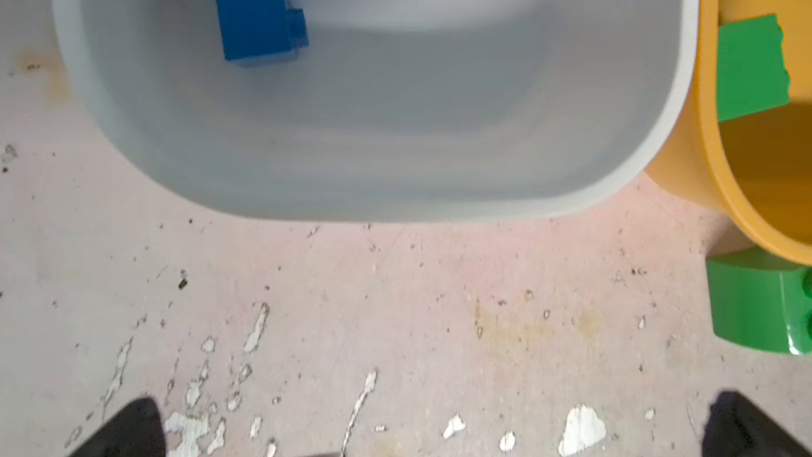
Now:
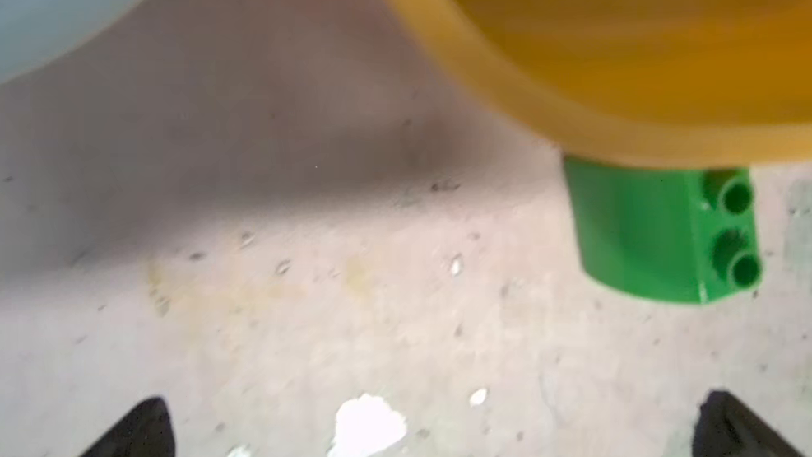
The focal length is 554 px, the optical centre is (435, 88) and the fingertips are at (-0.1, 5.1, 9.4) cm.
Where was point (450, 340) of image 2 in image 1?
[635, 373]
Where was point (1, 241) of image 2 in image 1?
[403, 283]
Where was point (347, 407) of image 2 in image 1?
[573, 412]
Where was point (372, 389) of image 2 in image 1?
[588, 401]
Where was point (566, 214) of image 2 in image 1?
[706, 296]
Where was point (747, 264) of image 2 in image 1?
out of view
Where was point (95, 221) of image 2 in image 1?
[452, 275]
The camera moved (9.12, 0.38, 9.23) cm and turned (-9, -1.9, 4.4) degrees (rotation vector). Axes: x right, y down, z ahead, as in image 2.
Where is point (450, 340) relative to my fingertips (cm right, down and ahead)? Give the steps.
Same point in image 1: (635, 373)
Lens distortion: small
Corrected for the turn = (635, 373) rotated by (9, 1.9, -4.4) degrees = (660, 258)
Disparity in x = 660 - 450 = 210 px
Pixels from centre = 660 - 435 = 225 px
Depth = (focal length · move right - pixels from centre · move ahead) / disparity = (554 · 9.12 - 225 · 9.23) / 210 = (5052.48 - 2076.75) / 210 = 2975.73 / 210 = 14.2 cm
Right of the camera ≈ 0.4 cm
Down from the camera ≈ 6.0 cm
Offset = (right, down, depth) - fingertips = (0.4, 6.0, 14.2) - (-0.1, 5.1, 9.4) = (0.5, 0.9, 4.8) cm
Between the fingers? no
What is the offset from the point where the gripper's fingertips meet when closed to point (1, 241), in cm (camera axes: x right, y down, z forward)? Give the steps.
Same point in image 1: (403, 283)
Lens distortion: small
Corrected for the turn = (403, 283) rotated by (9, 1.9, -4.4) degrees = (434, 191)
Disparity in x = 434 - 1 = 433 px
Pixels from centre = 434 - 435 = -1 px
Depth = (focal length · move right - pixels from centre · move ahead) / disparity = (554 · 9.12 - (-1) · 9.23) / 433 = (5052.48 - (-9.23)) / 433 = 5061.71 / 433 = 11.7 cm
Right of the camera ≈ -9.2 cm
Down from the camera ≈ 3.0 cm
Offset = (right, down, depth) - fingertips = (-9.2, 3.0, 11.7) - (-0.1, 5.1, 9.4) = (-9.1, -2.1, 2.3) cm
Between the fingers? no
